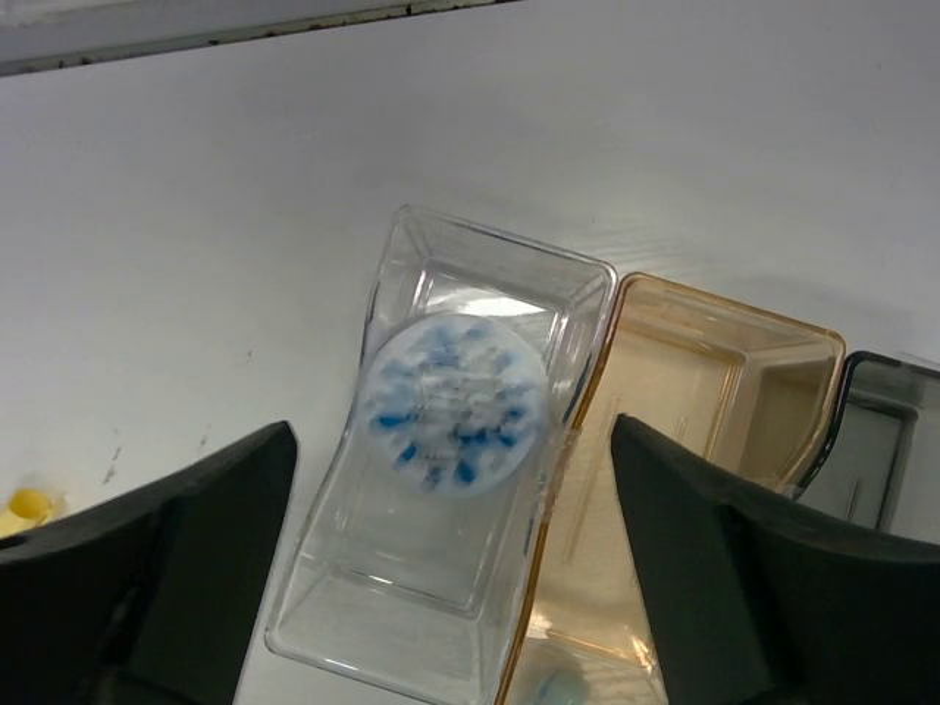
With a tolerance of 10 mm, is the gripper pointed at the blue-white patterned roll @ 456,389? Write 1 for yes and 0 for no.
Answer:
0
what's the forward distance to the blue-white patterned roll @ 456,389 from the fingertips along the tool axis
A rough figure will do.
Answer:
Approx. 3 cm.
